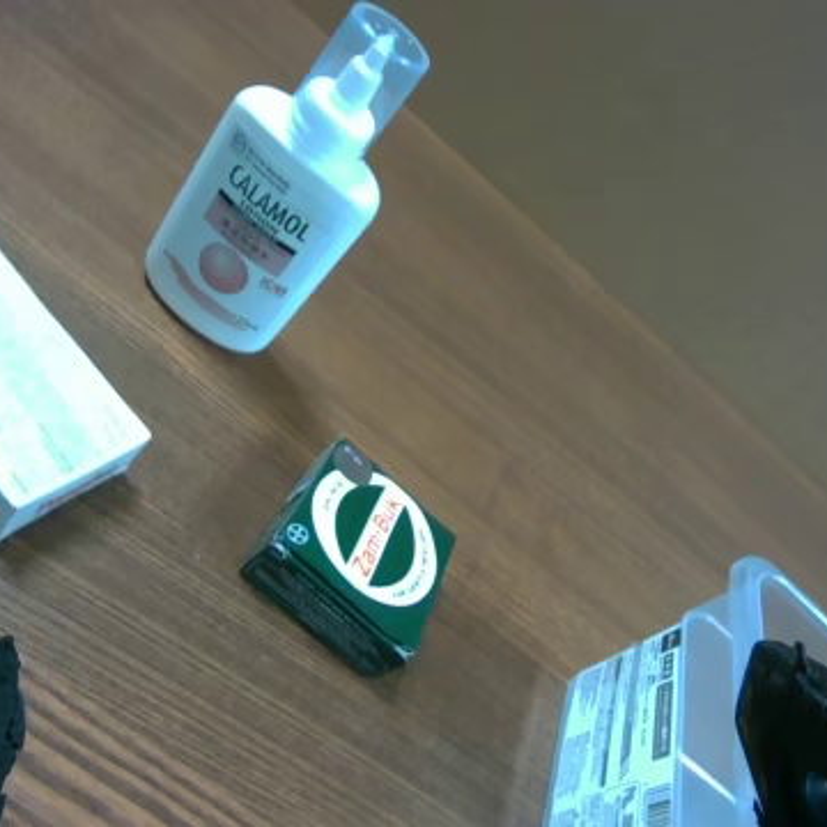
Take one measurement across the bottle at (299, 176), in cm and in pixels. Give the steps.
Real span ≈ 6.1 cm
Opposite edges: (218, 129), (371, 218)
Apparent span = √((371 - 218)² + (218 - 129)²) = 177 px
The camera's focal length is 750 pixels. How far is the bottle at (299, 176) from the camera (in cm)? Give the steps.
Distance from the camera = focal length · real span / apparent span = 750 · 6.1 / 177 = 25.8 cm
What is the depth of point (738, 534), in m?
0.514
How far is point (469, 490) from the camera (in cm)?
35.9
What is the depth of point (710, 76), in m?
0.511
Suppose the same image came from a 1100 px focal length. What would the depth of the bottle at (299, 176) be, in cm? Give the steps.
Distance from the camera = focal length · real span / apparent span = 1100 · 6.1 / 177 = 37.9 cm
